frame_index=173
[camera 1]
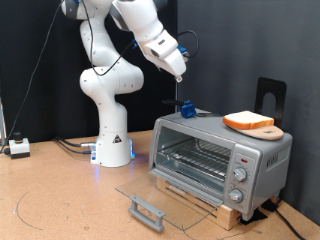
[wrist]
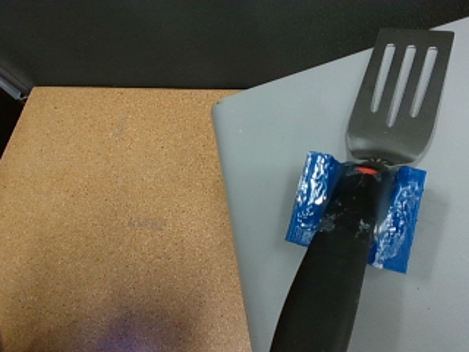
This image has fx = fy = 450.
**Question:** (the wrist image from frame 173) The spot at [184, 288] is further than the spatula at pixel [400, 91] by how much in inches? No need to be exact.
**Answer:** 10

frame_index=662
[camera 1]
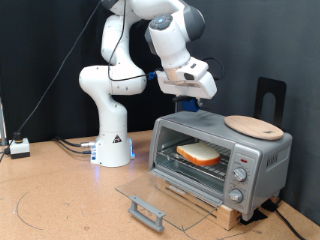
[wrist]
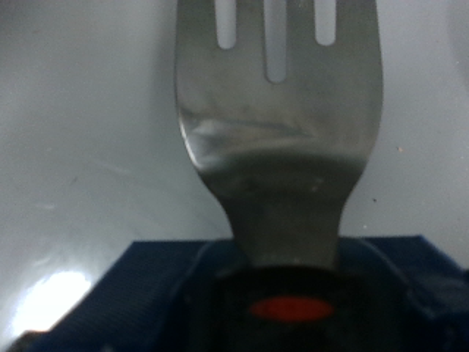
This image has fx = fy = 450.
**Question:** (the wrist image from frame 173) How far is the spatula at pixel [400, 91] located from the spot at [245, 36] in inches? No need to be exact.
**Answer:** 12

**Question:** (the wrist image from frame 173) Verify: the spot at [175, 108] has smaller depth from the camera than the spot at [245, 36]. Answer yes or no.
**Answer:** No.

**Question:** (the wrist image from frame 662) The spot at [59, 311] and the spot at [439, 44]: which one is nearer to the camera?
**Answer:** spot at [59, 311]

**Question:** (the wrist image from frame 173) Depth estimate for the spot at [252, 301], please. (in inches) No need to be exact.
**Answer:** 9

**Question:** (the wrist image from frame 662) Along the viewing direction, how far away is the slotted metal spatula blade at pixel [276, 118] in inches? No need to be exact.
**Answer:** 4

